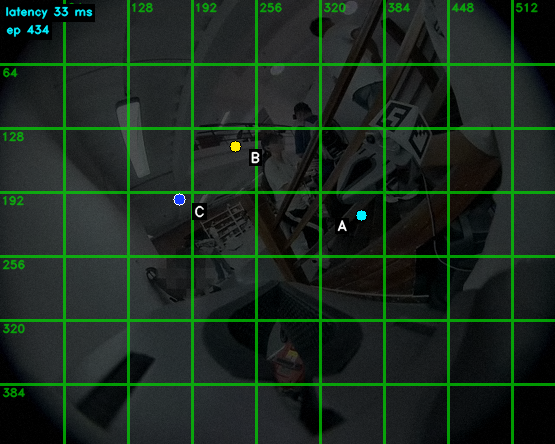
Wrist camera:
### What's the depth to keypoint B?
approx. 3.08m

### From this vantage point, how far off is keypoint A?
approx. 1.54m

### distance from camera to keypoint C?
approx. 3.47m

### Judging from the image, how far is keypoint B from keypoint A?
approx. 3.29m

